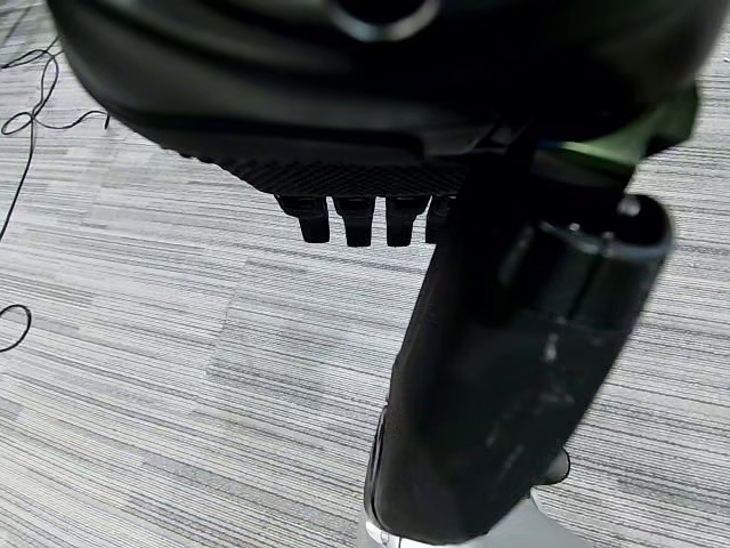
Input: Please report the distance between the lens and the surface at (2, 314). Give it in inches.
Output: 32.2 inches
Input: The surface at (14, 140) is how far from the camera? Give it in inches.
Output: 40.6 inches
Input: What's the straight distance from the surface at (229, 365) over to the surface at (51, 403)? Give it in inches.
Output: 16.2 inches
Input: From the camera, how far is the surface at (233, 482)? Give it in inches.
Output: 23.2 inches
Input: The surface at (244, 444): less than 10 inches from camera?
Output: no
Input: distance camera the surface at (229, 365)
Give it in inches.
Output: 25.7 inches
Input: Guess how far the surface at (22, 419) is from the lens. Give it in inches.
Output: 28.2 inches
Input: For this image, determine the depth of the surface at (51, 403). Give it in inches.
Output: 28.0 inches
